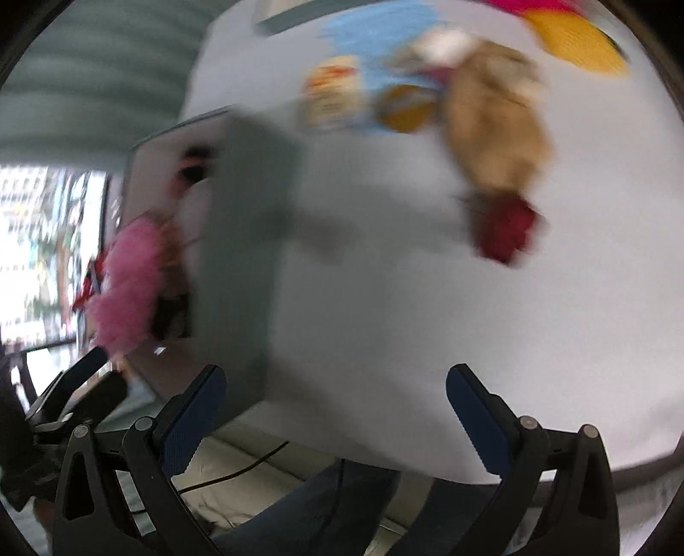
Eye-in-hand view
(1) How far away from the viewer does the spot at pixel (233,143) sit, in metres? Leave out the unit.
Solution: 0.155
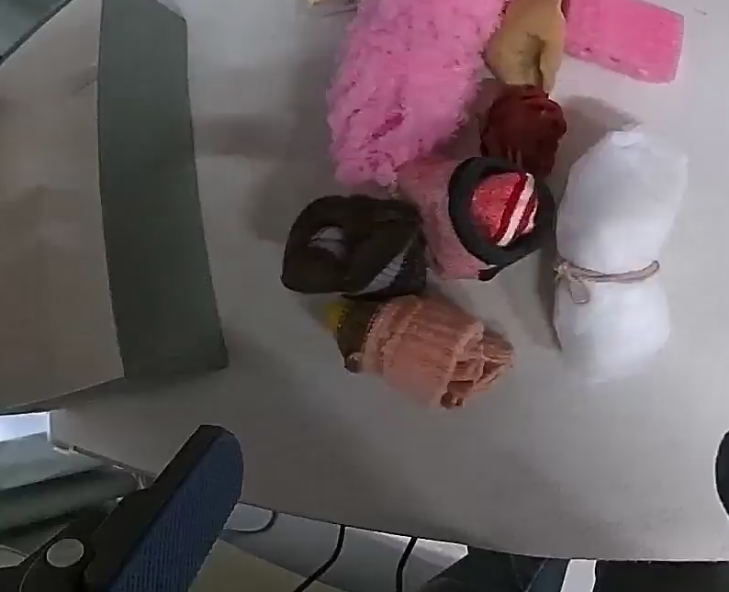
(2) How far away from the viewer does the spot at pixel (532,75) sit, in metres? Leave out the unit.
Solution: 0.272
